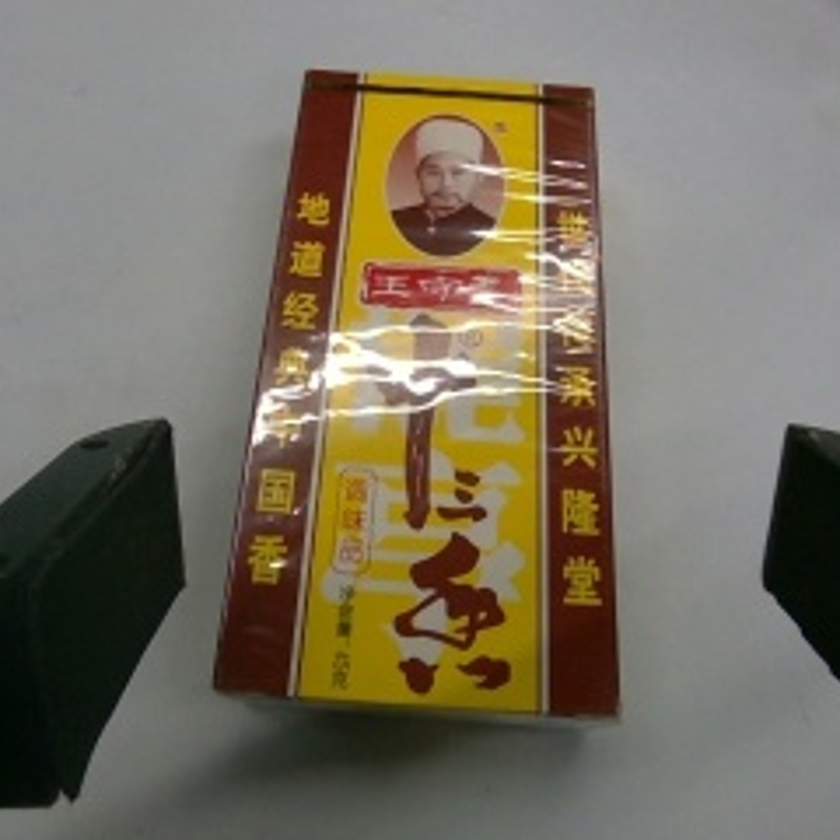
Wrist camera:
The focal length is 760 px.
Q1. For the box, is its width over 100 mm? Yes or no?
A1. No.

Q2. what depth is the box at
Roughly is fine.
A2. About 116 mm.

